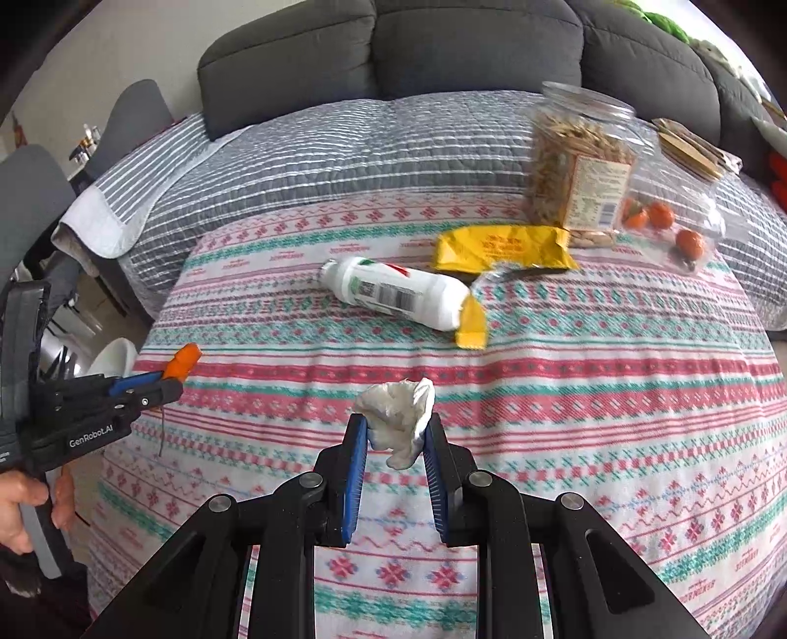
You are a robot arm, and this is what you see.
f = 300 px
### Check whether the width of the white bottle @ (x=419, y=296) is under 2 cm. (yes/no)
no

### Need depth of the tissue from the camera.
11.4 cm

### How far back from the lens is the white bottle @ (x=419, y=296)?
19.3 cm

### How far does the yellow wrapper @ (x=468, y=249) lie from the point of view of this shot?
23.6 cm

